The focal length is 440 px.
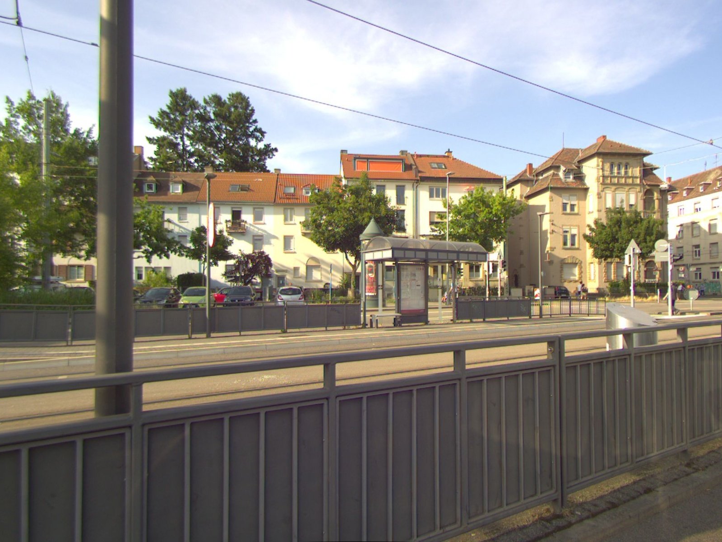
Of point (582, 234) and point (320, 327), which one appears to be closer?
point (320, 327)

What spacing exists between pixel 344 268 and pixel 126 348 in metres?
38.5

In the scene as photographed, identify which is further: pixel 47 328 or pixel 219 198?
pixel 219 198

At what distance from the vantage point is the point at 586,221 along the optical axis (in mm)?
45180

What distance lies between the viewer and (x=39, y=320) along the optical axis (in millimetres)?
10837

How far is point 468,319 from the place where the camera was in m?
17.1

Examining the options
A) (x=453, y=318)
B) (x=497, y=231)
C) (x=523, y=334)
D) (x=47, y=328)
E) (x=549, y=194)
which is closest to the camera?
(x=47, y=328)

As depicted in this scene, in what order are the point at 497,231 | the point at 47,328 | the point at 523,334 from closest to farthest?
the point at 47,328
the point at 523,334
the point at 497,231

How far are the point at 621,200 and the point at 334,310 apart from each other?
4765 cm

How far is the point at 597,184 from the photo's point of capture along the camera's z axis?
50.1 metres

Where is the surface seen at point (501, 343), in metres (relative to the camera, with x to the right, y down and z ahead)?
(3.52, 1.76, 11.12)

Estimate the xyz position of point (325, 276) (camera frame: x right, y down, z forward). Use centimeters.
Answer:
(-394, 60, 4863)

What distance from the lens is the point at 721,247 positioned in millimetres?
62581

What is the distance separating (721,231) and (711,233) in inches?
62.7

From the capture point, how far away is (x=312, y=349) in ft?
34.1

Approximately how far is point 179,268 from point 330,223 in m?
18.4

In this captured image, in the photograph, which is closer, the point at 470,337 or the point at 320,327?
the point at 470,337

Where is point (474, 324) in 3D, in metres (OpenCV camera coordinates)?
(3.73, 1.67, 14.51)

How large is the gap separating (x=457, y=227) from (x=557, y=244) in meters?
14.9

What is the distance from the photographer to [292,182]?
50.7 metres

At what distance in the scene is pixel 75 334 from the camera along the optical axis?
1120 centimetres

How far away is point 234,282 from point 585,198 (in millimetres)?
40825

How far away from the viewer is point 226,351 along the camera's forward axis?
1006cm
